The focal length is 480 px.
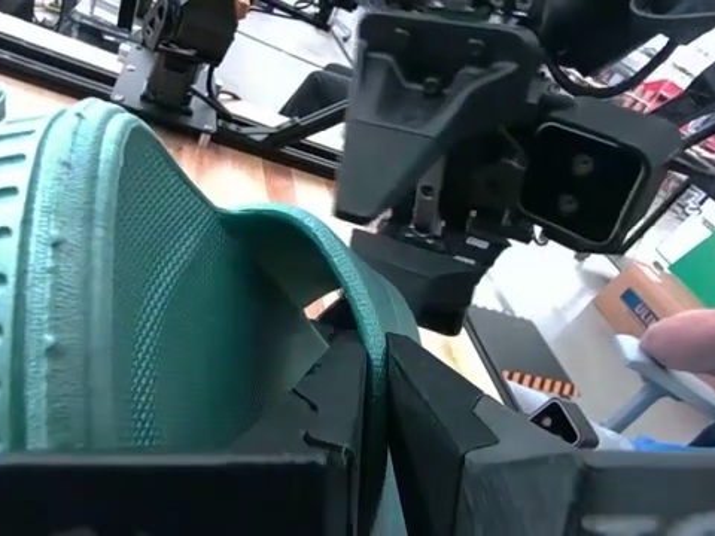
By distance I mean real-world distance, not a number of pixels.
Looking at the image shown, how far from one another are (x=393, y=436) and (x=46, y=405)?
0.058 metres

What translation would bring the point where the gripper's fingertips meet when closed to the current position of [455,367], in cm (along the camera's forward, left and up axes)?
(41.2, -9.9, -8.6)

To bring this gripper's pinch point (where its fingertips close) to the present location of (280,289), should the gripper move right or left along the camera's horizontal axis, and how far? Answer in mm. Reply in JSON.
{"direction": "left", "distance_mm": 30}

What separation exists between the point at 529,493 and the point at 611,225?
18.5cm

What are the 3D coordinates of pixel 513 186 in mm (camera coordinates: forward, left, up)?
(202, -64, 34)

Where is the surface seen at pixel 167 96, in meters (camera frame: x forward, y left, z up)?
(0.612, 0.246, 0.222)

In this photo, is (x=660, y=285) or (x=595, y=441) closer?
(x=595, y=441)

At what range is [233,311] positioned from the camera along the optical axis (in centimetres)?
14.0

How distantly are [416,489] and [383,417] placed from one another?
0.018 metres

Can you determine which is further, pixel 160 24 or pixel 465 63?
pixel 160 24

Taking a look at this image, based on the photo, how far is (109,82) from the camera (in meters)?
0.622

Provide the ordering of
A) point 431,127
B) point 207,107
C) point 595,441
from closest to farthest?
point 431,127
point 595,441
point 207,107

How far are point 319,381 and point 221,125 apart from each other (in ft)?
2.101

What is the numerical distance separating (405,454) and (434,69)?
14.1 centimetres

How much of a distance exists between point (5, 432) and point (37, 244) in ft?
0.095

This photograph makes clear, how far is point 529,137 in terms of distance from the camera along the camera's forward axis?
195 millimetres

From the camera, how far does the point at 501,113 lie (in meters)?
0.181

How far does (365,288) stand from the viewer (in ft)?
0.349

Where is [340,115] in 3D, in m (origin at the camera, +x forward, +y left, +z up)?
(0.680, 0.025, 0.215)

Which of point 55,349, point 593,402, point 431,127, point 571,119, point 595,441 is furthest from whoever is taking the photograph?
point 593,402

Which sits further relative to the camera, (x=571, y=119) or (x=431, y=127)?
(x=571, y=119)

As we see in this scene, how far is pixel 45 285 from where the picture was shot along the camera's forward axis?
74mm

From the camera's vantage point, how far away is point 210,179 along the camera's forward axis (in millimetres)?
583

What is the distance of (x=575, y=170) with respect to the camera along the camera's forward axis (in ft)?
0.642

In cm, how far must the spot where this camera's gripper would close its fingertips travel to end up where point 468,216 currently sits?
11.9

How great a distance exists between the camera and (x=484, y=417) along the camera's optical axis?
2.65 inches

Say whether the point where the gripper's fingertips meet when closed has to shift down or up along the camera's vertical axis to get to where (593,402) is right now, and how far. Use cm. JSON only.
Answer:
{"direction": "down", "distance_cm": 71.6}
